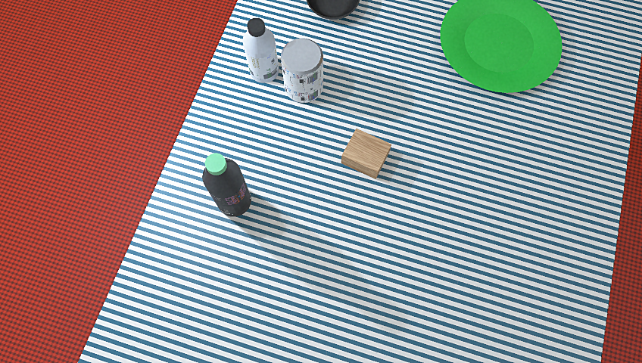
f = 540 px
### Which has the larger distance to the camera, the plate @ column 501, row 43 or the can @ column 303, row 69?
plate

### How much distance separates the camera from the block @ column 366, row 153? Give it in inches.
37.4

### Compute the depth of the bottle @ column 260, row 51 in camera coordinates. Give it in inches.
37.2

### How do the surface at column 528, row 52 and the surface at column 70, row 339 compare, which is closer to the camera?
surface at column 528, row 52

